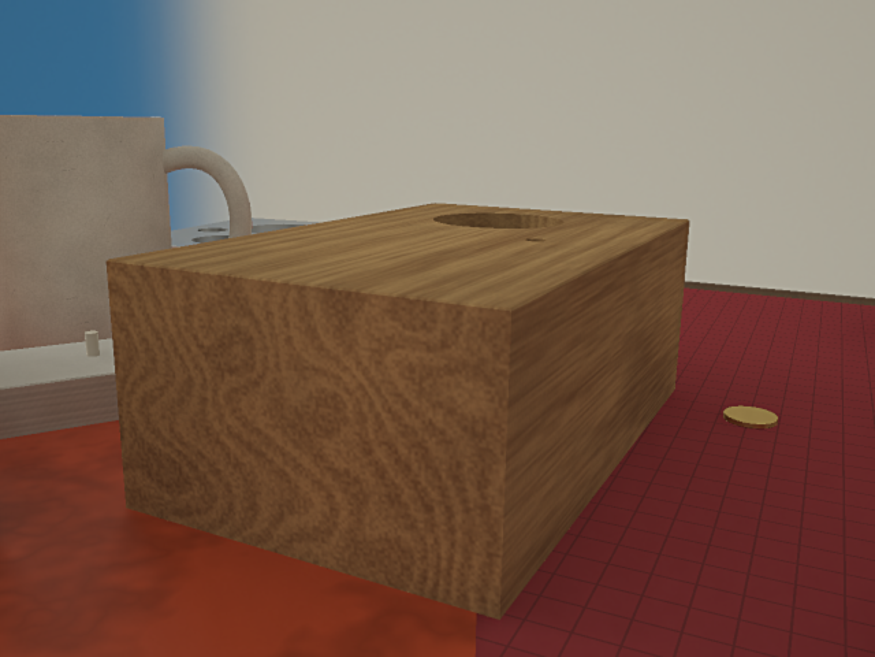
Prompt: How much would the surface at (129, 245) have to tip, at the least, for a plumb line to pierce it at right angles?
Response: 90°.

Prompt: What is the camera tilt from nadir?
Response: 76°.

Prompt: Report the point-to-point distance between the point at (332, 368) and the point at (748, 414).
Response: 17.6cm.

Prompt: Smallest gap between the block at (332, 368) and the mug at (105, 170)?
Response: 8.6cm.

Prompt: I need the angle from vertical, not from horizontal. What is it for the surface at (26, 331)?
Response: 0°.

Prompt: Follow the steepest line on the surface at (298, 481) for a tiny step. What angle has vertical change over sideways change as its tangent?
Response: 90°.

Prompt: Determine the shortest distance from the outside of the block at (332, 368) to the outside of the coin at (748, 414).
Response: 2.1cm.

